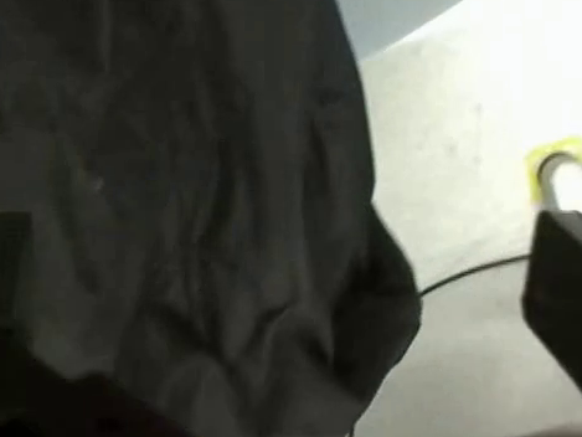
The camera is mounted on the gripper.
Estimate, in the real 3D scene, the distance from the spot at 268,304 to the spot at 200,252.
38 millimetres
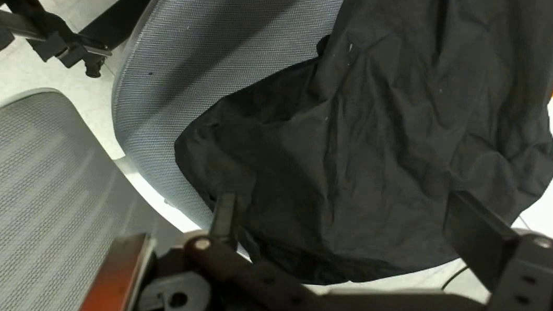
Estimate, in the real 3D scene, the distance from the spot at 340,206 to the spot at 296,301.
296 millimetres
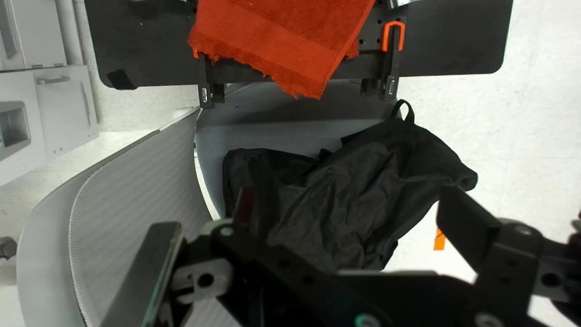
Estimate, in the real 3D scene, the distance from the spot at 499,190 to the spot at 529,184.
128 millimetres
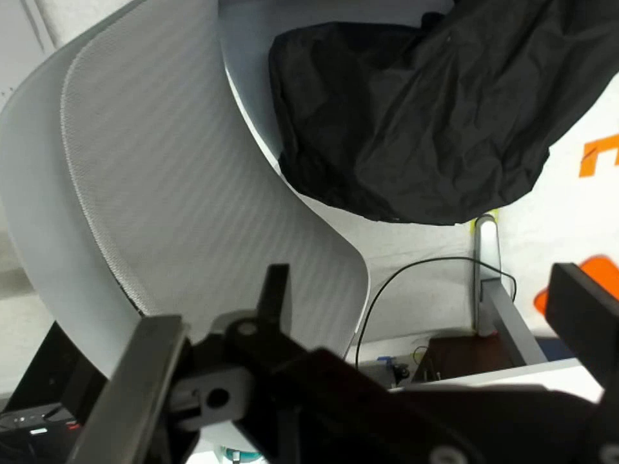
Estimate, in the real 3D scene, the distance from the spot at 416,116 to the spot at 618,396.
530 millimetres
